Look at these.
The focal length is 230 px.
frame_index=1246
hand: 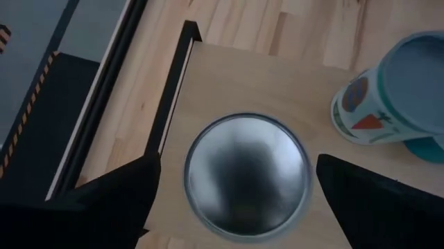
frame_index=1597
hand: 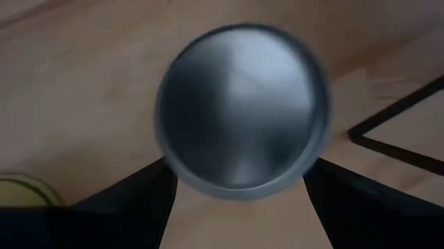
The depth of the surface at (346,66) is 19 cm.
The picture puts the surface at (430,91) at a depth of 21 cm.
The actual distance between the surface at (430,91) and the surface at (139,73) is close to 26 cm.
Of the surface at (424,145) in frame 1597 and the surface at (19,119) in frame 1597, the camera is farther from the surface at (424,145) in frame 1597.
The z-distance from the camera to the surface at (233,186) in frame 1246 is 12 cm.
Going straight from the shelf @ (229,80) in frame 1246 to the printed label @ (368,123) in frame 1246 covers 13 cm.
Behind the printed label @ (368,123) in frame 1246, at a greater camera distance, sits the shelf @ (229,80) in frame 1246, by 7 cm.
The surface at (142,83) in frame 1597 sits 17 cm from the camera.
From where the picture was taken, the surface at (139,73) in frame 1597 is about 17 cm away.
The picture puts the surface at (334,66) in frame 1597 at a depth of 19 cm.
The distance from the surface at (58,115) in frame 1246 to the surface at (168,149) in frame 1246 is 143 cm.
